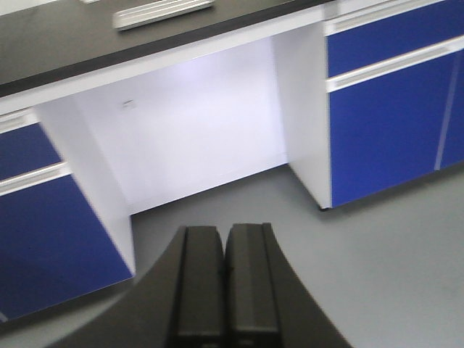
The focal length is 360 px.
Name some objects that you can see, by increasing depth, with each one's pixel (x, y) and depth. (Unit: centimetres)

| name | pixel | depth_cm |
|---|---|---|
| blue cabinet | [385, 38] | 87.5 |
| blue cabinet | [54, 249] | 95.9 |
| blue cabinet | [385, 130] | 104.1 |

